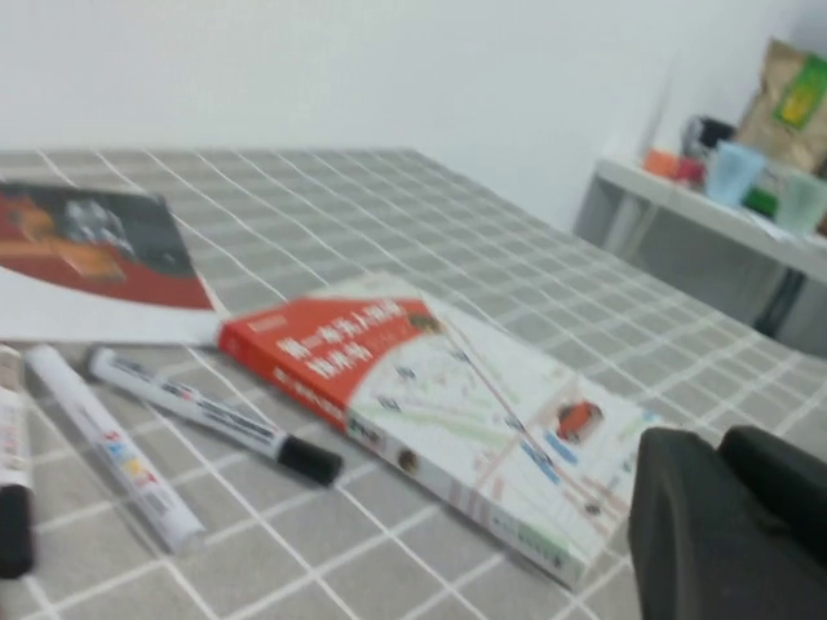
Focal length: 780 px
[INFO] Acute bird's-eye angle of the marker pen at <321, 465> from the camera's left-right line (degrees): 19 deg
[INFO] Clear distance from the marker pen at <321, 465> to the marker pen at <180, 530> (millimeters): 13 millimeters
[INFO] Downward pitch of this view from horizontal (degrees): 26 deg
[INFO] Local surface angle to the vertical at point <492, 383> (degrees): 89 deg
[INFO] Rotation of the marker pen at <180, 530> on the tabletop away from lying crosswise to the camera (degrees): 45 deg
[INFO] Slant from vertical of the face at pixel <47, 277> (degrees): 90 deg
